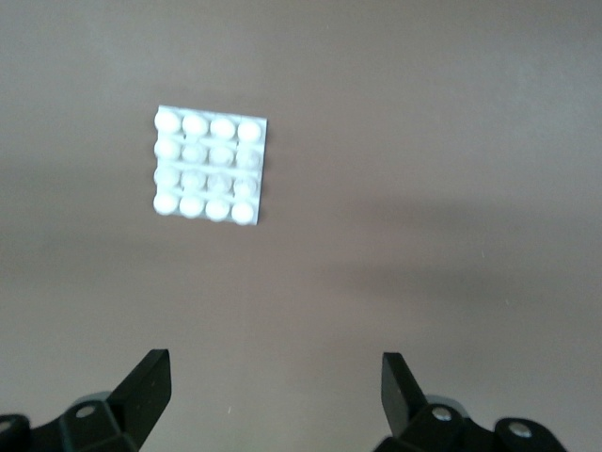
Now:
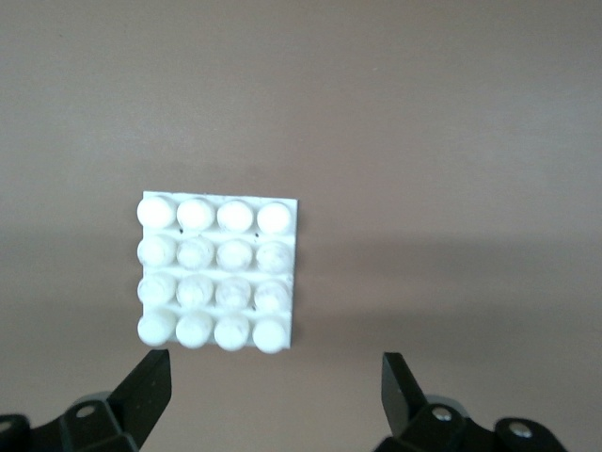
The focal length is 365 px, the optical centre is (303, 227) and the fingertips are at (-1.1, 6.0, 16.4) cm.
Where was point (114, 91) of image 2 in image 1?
[137, 29]
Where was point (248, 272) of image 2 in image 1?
[230, 169]
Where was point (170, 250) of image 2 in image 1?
[177, 148]
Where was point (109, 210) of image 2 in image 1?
[134, 119]
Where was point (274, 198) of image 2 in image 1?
[250, 117]
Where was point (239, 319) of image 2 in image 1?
[222, 201]
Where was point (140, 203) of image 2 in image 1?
[156, 115]
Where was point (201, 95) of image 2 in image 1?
[201, 37]
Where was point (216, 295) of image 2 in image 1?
[208, 182]
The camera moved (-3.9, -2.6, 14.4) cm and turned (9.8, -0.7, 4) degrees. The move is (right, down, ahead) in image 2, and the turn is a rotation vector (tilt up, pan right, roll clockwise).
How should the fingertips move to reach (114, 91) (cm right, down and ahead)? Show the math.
In image 1: (137, 29)
Lens distortion: small
Without the rotation = (137, 29) rotated by (-9.8, 0.7, -4) degrees = (143, 115)
Disparity in x = 143 - 114 = 29 px
Pixels from centre = 143 - 303 = -160 px
Depth = (focal length · move right - pixels from centre · move ahead) / disparity = (365 · (-3.9) - (-160) · 14.4) / 29 = (-1423.5 - (-2304)) / 29 = 880.5 / 29 = 30.4 cm
Right of the camera ≈ -16.0 cm
Down from the camera ≈ -11.4 cm
From the fingertips = (right, down, depth) - fingertips = (-16.0, -11.4, 30.4) - (-1.1, 6.0, 16.4) = (-14.9, -17.4, 14.0) cm
Between the fingers? no
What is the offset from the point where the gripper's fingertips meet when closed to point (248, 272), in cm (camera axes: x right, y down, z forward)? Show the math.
In image 1: (230, 169)
Lens distortion: small
Without the rotation = (230, 169) rotated by (-9.8, 0.7, -4) degrees = (234, 237)
Disparity in y = 237 - 272 = -35 px
Pixels from centre = 237 - 227 = 10 px
Depth = (focal length · move down - pixels from centre · move ahead) / disparity = (365 · (-2.6) - 10 · 14.4) / (-35) = (-949 - 144) / (-35) = -1093 / (-35) = 31.2 cm
Right of the camera = (x - centre x) · depth / focal length = (248 - 303) · 31.2 / 365 = -4.7 cm
Down from the camera = (y - centre y) · depth / focal length = (272 - 227) · 31.2 / 365 = 3.8 cm
From the fingertips = (right, down, depth) - fingertips = (-4.7, 3.8, 31.2) - (-1.1, 6.0, 16.4) = (-3.6, -2.2, 14.8) cm
Between the fingers? no
